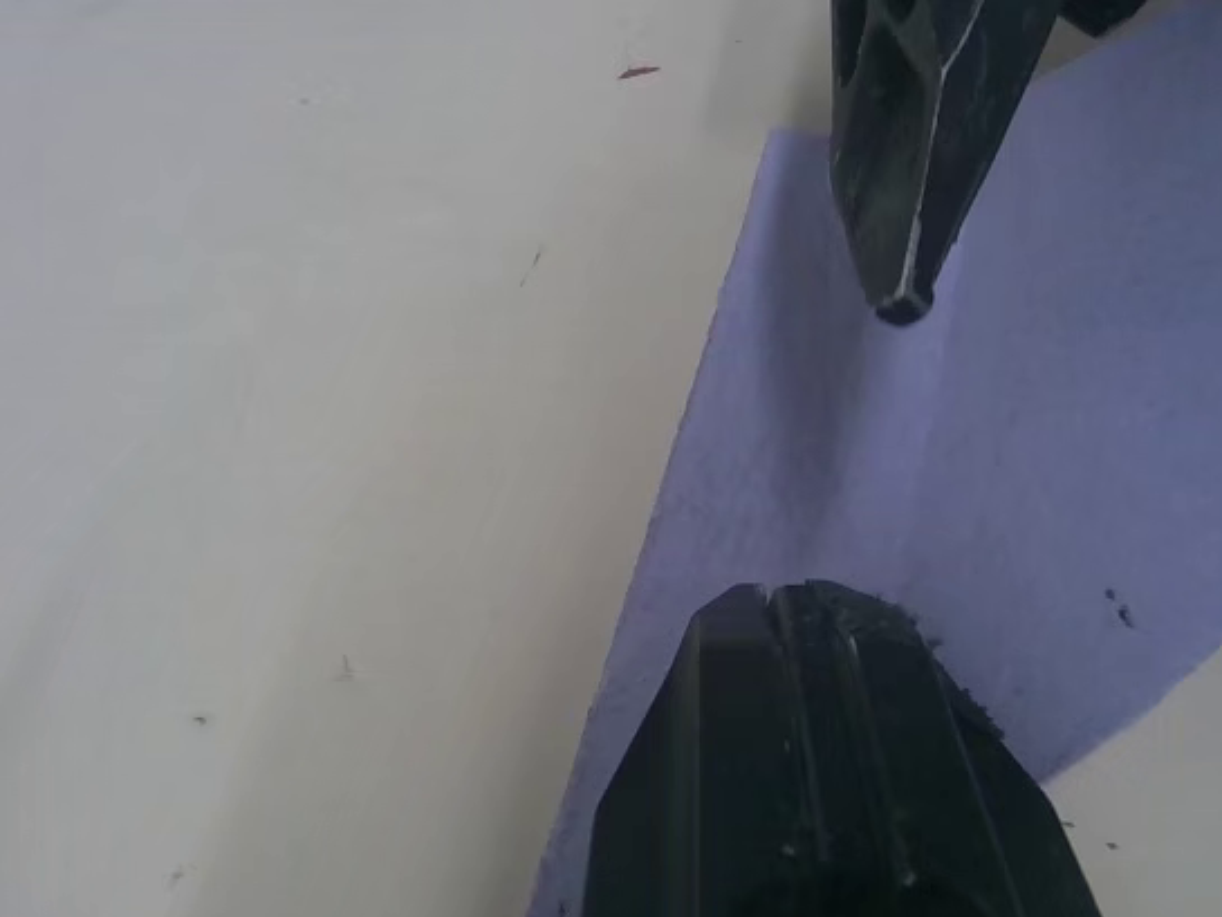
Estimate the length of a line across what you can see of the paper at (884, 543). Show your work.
Real size ≈ 6.4 cm
Endpoints: (666, 475), (1216, 647)
Size in pixels = √((1216 - 666)² + (647 - 475)²) = 576 px
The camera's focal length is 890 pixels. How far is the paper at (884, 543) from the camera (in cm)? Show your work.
Depth = focal length · real size / size in pixels = 890 · 6.4 / 576 = 9.9 cm
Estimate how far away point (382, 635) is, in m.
0.12
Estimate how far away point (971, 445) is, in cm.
10.3
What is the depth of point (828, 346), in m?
0.11
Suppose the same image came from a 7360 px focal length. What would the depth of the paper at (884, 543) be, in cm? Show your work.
Depth = focal length · real size / size in pixels = 7360 · 6.4 / 576 = 81.8 cm
